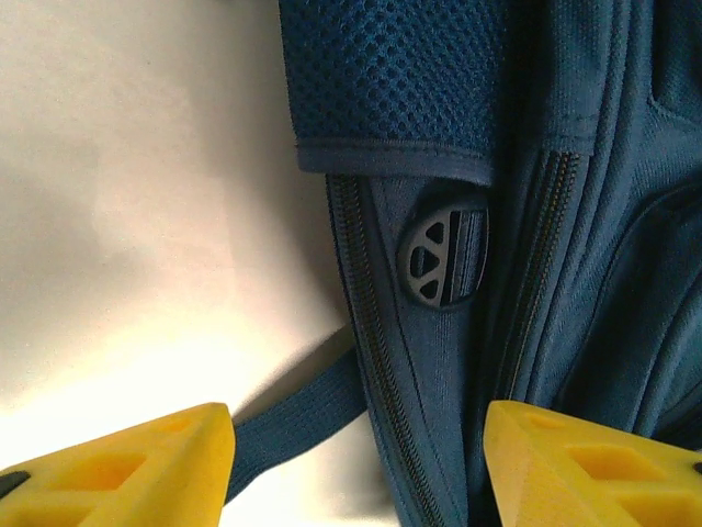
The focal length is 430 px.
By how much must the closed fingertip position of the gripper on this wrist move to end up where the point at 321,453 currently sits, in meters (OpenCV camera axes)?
(-0.013, 0.041, 0.077)

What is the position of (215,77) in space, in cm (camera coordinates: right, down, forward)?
(-3.9, -5.3, 12.4)

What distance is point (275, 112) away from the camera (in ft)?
0.449

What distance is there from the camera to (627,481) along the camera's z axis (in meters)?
0.060

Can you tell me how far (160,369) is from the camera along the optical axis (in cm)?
12.9

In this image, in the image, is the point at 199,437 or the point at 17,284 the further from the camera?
the point at 17,284

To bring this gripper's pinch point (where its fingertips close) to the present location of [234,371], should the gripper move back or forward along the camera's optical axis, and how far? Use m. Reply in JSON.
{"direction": "forward", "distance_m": 0.050}

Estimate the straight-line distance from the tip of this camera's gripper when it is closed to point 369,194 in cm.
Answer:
5.0

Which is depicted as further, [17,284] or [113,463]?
[17,284]

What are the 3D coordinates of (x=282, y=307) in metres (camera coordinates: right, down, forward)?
(-0.024, 0.016, 0.150)

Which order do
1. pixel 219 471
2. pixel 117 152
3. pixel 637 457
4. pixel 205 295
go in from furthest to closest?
pixel 205 295 → pixel 117 152 → pixel 219 471 → pixel 637 457

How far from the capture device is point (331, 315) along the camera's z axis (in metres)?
0.162

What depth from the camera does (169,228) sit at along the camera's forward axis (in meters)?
0.124

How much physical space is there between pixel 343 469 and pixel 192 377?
0.267ft

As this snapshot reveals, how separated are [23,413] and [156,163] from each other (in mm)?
74

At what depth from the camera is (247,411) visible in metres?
0.148

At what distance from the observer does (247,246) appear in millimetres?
139

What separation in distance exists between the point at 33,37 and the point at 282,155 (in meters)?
0.068

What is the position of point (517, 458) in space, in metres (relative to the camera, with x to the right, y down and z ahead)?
(0.030, 0.035, 0.077)

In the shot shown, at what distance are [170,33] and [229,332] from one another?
8.8 cm

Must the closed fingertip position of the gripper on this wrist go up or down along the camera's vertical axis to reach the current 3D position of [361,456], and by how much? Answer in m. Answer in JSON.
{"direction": "down", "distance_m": 0.048}

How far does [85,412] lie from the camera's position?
0.119 metres

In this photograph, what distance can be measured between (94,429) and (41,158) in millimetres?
75

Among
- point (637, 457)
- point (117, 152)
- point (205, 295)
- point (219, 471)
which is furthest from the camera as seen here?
point (205, 295)

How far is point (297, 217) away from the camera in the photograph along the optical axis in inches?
5.79
